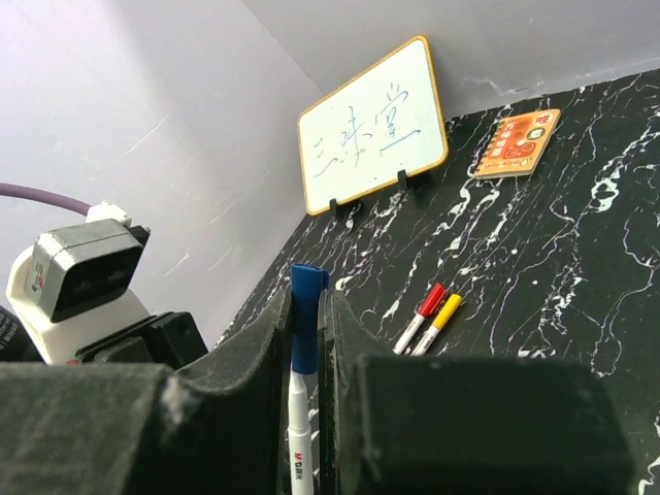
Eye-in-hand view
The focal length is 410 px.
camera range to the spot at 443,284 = 46.2 centimetres.
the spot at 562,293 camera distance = 35.6 centimetres.
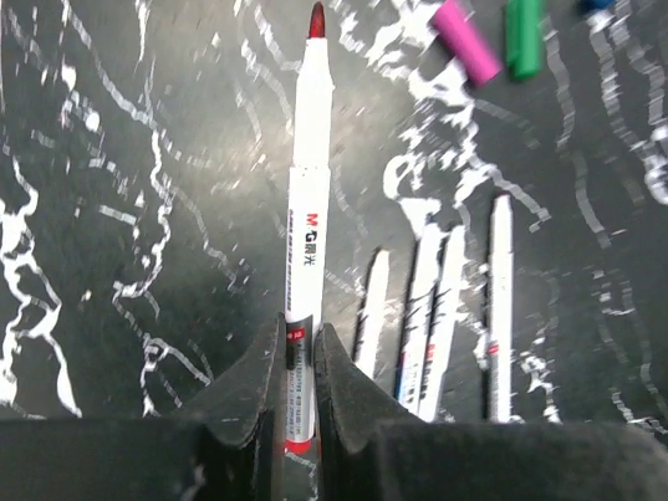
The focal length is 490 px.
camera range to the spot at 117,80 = 22.3 centimetres.
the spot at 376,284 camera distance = 24.3 centimetres.
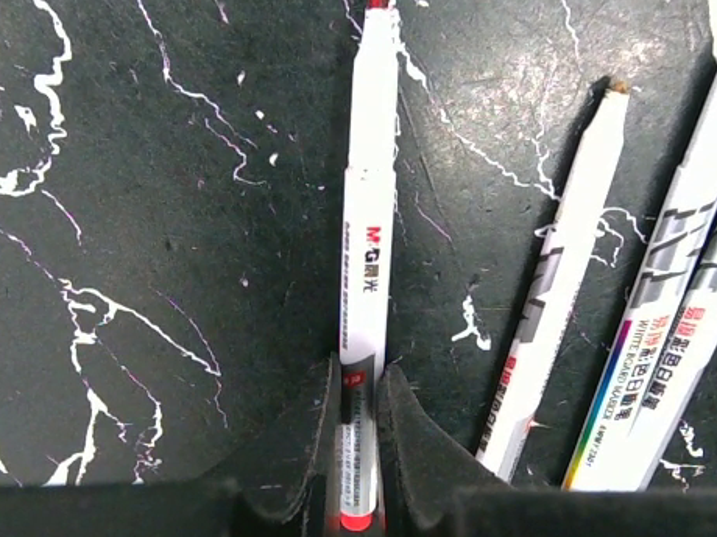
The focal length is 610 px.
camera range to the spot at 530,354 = 13.8 centimetres.
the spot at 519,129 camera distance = 12.5 centimetres.
